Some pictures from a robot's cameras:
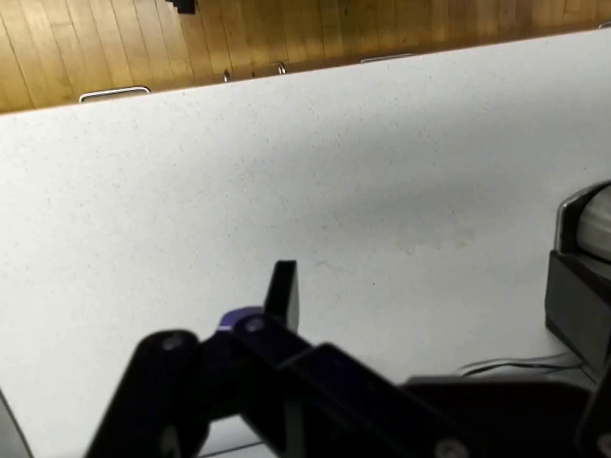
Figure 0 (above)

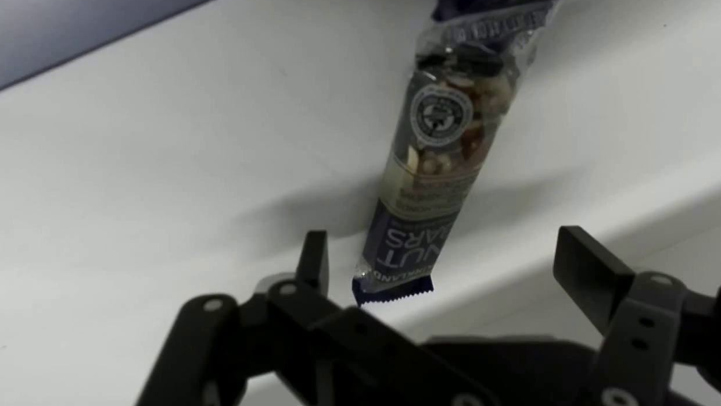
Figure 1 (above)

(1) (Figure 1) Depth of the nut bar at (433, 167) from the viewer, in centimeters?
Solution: 14.3 cm.
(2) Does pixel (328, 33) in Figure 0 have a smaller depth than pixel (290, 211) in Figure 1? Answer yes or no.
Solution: No.
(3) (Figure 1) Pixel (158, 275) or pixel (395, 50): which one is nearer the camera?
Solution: Pixel (395, 50).
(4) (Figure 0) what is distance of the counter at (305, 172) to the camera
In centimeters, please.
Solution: 68.5 cm.
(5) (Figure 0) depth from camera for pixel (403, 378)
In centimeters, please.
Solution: 85.8 cm.
